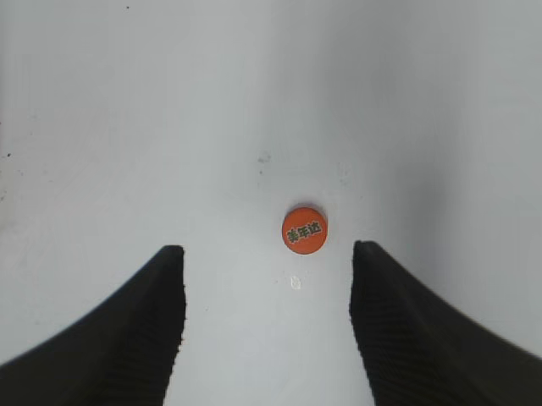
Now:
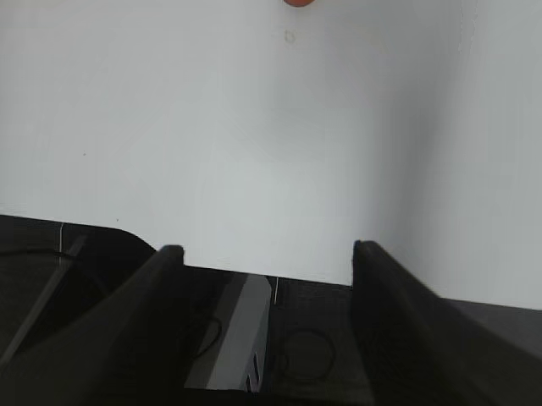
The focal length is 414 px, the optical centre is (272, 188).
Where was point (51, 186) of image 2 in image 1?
out of view
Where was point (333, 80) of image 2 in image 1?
[344, 324]
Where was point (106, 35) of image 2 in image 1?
[99, 278]
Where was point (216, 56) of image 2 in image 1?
[216, 298]
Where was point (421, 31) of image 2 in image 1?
[436, 274]
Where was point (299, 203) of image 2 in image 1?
out of view
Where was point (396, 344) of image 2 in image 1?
on the gripper
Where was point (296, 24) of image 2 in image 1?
[301, 266]
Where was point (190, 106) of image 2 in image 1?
[188, 351]
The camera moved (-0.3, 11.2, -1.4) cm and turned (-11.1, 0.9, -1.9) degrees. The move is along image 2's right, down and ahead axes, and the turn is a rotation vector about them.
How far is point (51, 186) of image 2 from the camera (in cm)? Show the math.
Same point in image 1: out of view, so can't triangulate
Depth by eye ≈ 33.0 cm
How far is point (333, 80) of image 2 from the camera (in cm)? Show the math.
Same point in image 1: (344, 324)
Lens distortion: small
With the camera's turn undone = (344, 324) rotated by (11.1, -0.9, 1.9) degrees = (331, 241)
Parallax in y = 241 − 80 = 161 px
Pixels from centre = 241 − 188 = 53 px
Depth = (focal length × move down − pixels from centre × move ahead) / parallax = (414 × 11.2 − 53 × (-1.4)) / 161 = (4636.8 − (-74.2)) / 161 = 4711 / 161 = 29.3 cm
